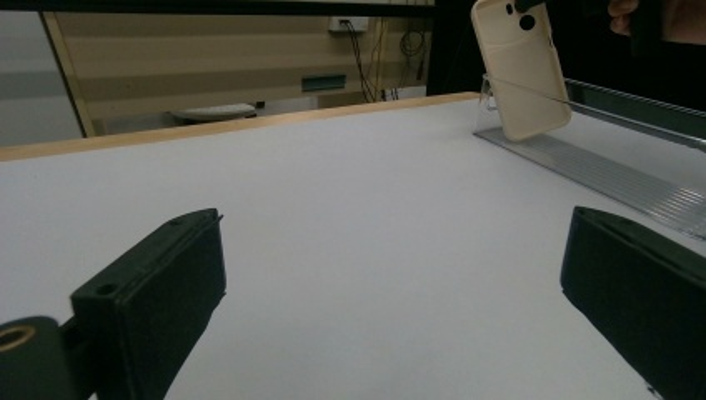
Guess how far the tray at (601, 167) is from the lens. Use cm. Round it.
~39 centimetres.
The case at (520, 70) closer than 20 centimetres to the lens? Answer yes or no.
No.
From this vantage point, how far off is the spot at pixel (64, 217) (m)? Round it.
~0.26 metres.
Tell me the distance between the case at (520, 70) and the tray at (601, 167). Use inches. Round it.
~6 inches.
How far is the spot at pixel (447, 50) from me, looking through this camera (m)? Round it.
~1.45 metres.
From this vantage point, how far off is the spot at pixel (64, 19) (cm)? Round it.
~106 centimetres.
